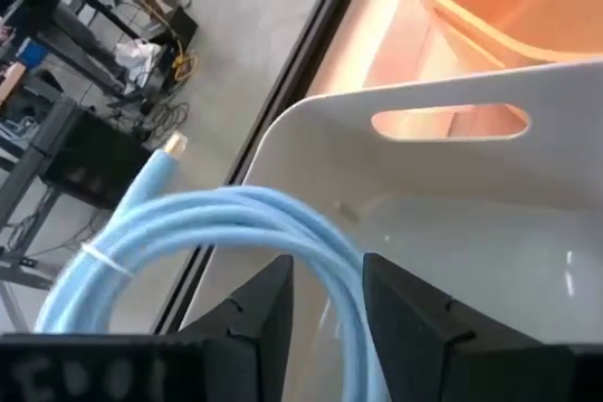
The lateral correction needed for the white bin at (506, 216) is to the right.
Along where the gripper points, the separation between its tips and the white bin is 61 mm.
